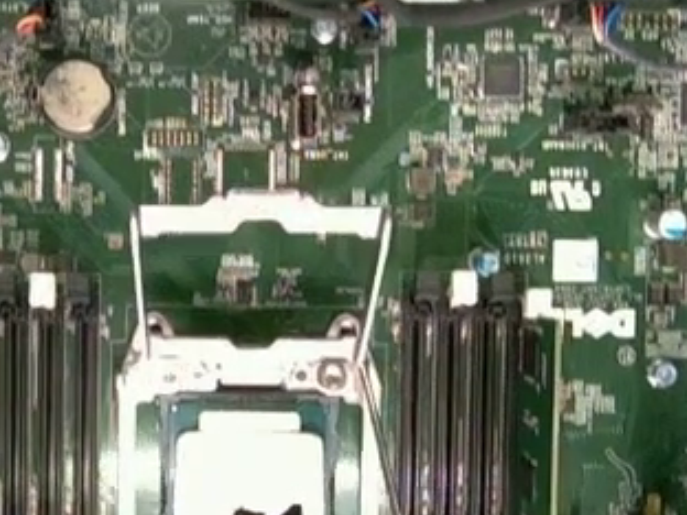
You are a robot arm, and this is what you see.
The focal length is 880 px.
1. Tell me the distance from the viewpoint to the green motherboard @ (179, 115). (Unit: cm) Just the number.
24.8
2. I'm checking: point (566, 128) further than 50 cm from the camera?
No.
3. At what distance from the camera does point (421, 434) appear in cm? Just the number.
25.8
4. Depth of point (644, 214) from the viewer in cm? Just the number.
26.8
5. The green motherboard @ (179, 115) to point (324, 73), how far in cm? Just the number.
4.4
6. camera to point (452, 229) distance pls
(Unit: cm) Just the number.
26.1
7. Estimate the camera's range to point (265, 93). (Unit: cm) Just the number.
25.1
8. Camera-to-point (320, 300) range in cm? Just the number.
25.6
